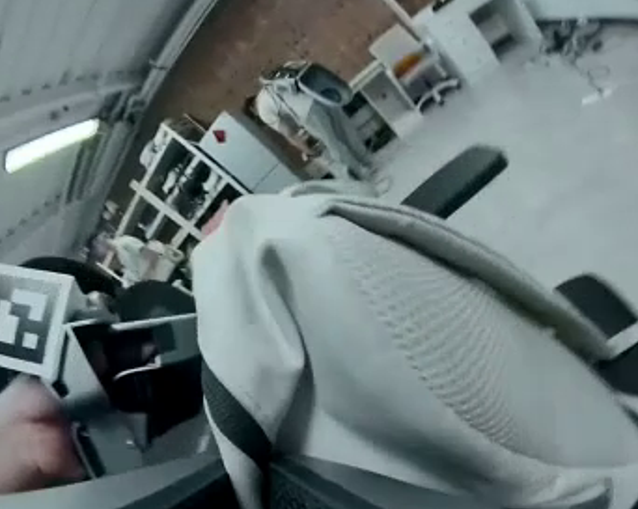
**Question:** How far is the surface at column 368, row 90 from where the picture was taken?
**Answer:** 10.5 ft

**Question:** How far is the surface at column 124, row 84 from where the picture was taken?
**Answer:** 9.1 ft

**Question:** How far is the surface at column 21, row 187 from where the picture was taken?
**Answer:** 7.4 ft

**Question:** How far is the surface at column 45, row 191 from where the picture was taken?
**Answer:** 9.2 ft

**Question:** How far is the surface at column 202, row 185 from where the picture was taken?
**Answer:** 11.8 ft

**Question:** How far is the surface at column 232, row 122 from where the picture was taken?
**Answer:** 10.1 ft

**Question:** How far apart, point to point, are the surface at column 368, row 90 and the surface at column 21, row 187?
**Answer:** 13.7 ft

